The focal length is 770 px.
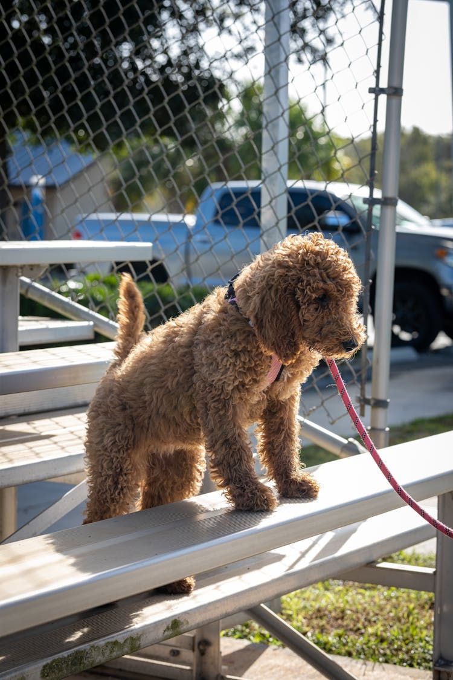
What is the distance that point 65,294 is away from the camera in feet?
19.2

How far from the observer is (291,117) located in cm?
3341

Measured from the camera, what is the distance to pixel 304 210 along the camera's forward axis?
989 cm

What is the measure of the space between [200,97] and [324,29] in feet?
2.06

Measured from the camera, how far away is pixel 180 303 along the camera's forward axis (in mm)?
8109

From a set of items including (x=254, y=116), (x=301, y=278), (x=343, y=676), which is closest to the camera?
(x=301, y=278)

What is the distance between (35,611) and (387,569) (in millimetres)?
1700

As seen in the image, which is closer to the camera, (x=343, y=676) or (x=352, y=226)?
(x=343, y=676)

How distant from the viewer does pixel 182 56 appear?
452cm

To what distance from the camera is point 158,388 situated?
6.24 ft

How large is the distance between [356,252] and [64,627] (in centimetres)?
799

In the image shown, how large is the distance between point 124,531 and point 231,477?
28 centimetres

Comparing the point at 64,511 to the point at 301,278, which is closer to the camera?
the point at 301,278

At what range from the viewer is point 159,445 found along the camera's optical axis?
196cm

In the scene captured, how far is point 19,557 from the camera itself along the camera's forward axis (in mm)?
1488

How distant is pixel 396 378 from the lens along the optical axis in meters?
9.21

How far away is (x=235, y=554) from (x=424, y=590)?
1.31 metres

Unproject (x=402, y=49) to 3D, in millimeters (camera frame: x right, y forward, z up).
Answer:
(616, 2686, 1015)

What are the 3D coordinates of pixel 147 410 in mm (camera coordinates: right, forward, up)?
(-200, 1931, -178)

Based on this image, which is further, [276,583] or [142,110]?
[142,110]

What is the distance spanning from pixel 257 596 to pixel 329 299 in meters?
0.78

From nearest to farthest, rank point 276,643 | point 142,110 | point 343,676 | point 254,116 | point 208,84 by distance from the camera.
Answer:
1. point 343,676
2. point 276,643
3. point 208,84
4. point 142,110
5. point 254,116

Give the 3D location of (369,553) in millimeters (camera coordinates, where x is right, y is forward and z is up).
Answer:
(423, 2266, -629)
